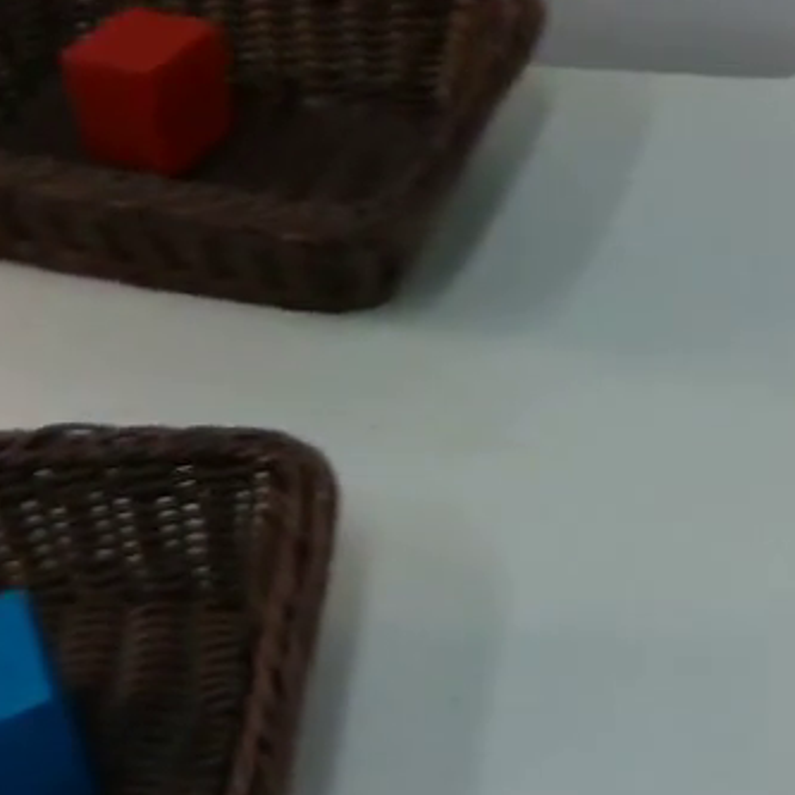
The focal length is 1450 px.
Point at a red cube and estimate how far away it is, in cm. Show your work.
Location: (149, 77)
Opposite edges: (68, 90), (227, 90)
Apparent size = 227 - 68 = 159 px
True size ≈ 6.9 cm
Distance = focal length · true size / apparent size = 1450 · 6.9 / 159 = 62.9 cm
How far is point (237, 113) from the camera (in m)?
0.69
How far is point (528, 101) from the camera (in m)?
0.71
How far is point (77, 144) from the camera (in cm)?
69.0
